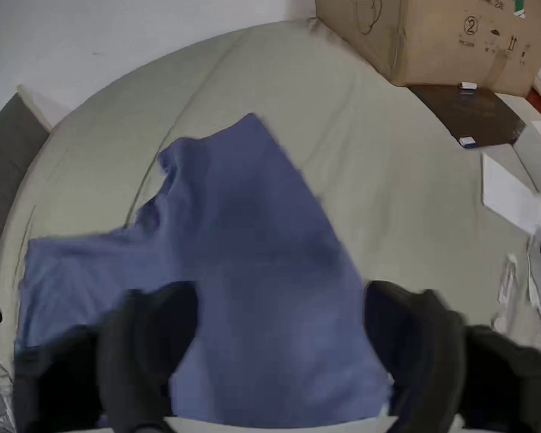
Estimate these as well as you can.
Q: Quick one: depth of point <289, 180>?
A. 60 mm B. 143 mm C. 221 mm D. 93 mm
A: C. 221 mm
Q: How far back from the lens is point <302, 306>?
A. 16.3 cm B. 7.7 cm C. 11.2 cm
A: A. 16.3 cm
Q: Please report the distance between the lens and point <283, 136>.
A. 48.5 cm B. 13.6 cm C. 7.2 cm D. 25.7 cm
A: D. 25.7 cm
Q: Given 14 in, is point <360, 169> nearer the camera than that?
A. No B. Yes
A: B. Yes
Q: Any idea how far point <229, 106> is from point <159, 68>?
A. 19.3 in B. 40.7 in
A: A. 19.3 in
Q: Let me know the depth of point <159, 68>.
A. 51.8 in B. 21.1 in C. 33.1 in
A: B. 21.1 in
